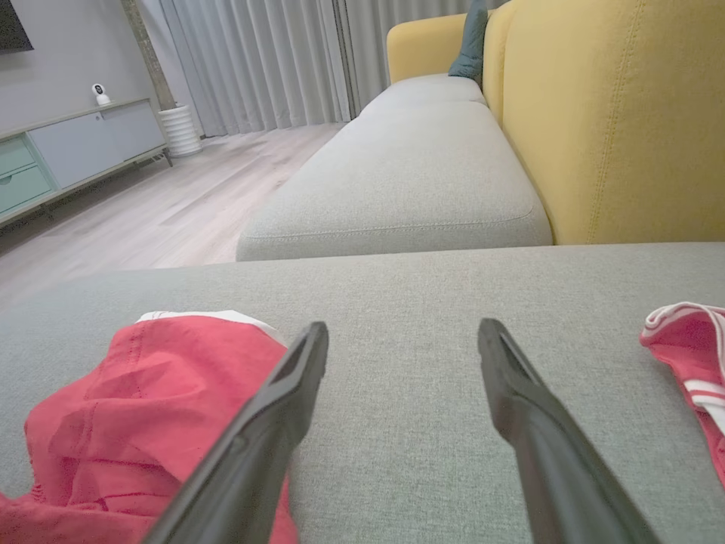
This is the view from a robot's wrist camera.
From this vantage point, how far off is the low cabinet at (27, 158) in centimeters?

210 cm

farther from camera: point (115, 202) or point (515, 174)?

point (115, 202)

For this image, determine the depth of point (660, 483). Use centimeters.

17 cm

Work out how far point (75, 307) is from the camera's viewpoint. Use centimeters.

48 cm

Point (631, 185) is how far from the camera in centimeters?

45 cm

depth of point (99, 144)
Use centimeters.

249 cm

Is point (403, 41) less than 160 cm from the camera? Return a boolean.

false

